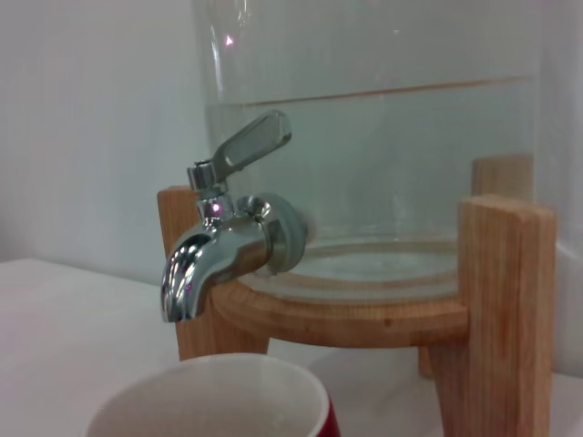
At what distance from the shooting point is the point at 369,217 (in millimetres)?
217

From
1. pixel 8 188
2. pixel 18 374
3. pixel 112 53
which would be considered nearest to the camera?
pixel 18 374

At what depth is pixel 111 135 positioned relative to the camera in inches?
23.00

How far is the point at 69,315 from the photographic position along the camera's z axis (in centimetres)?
53.5

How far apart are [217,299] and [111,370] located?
20.6 cm

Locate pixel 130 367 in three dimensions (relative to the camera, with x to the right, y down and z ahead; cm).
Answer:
(-12.4, 10.9, 41.4)

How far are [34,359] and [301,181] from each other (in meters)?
0.33

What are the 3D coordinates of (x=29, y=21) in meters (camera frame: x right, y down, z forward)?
(-0.299, -0.223, 0.621)

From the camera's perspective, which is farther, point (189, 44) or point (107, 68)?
point (107, 68)

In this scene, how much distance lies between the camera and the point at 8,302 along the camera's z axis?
58.6cm

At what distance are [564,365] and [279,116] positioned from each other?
0.28 meters

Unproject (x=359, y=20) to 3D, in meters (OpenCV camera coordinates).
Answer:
(0.022, -0.071, 0.197)

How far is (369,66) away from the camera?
200 millimetres

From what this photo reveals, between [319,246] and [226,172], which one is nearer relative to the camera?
[226,172]

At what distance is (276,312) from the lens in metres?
0.22

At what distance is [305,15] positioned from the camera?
0.651 feet

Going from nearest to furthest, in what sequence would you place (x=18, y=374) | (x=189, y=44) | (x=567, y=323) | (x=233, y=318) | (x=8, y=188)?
(x=233, y=318) → (x=567, y=323) → (x=18, y=374) → (x=189, y=44) → (x=8, y=188)

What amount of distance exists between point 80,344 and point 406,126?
0.37 m

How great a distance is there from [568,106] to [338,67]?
0.18m

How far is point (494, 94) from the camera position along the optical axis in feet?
0.72

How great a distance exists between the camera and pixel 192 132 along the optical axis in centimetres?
51.0

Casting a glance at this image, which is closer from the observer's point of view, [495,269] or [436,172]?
[495,269]

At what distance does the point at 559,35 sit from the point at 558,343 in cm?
18.8
